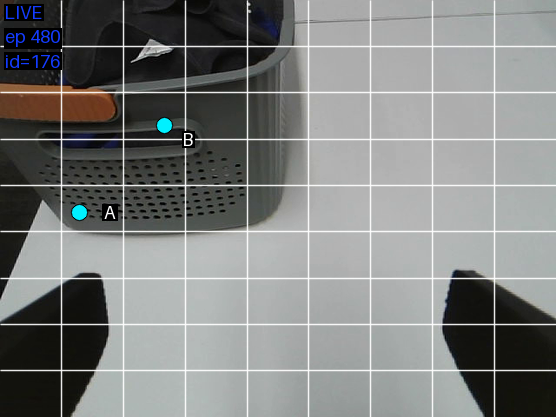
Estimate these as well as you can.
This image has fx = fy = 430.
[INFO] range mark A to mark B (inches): 6.2
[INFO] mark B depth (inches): 12.1
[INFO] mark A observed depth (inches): 15.9
